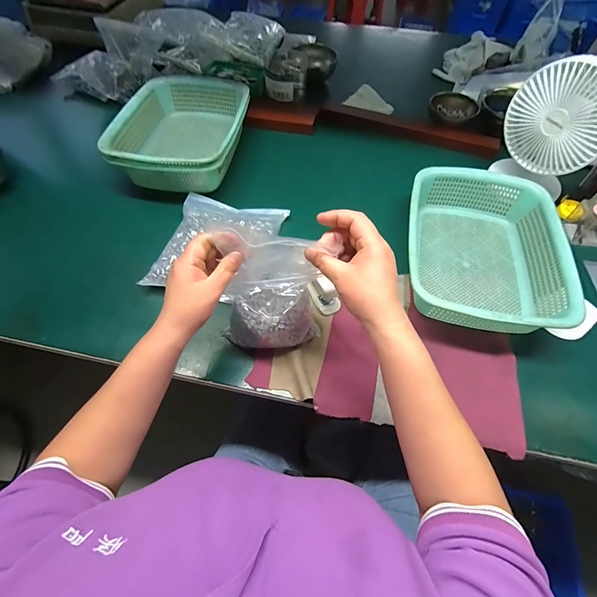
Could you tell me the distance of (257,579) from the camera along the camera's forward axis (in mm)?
208

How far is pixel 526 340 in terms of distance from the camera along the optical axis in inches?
19.05

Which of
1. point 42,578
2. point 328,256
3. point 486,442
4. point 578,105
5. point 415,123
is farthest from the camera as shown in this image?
point 415,123

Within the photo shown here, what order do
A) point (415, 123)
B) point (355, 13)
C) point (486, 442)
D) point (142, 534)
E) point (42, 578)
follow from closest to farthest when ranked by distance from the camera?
point (42, 578), point (142, 534), point (486, 442), point (415, 123), point (355, 13)

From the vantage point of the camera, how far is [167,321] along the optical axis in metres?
0.334

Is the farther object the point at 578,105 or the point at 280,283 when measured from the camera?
the point at 578,105

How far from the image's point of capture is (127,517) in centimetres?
25.4

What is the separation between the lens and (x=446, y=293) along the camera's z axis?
510 mm

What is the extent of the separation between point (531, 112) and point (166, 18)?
899 mm

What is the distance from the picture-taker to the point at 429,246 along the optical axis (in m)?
0.556

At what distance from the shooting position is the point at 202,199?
0.603 meters

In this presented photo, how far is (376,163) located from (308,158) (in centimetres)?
17.4

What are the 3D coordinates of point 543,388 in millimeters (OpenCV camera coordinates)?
(342, 126, 450)

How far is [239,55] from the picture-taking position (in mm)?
835

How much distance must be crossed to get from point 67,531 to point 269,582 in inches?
5.78

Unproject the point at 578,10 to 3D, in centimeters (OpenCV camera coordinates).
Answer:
(80.3, -82.8, 92.7)

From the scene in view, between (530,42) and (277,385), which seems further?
(530,42)

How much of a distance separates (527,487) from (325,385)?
999mm

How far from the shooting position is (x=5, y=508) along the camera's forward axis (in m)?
0.257

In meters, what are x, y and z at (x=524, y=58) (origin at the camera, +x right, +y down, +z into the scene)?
(0.543, -0.574, 0.773)

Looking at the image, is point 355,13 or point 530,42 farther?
point 355,13

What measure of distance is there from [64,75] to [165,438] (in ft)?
2.882
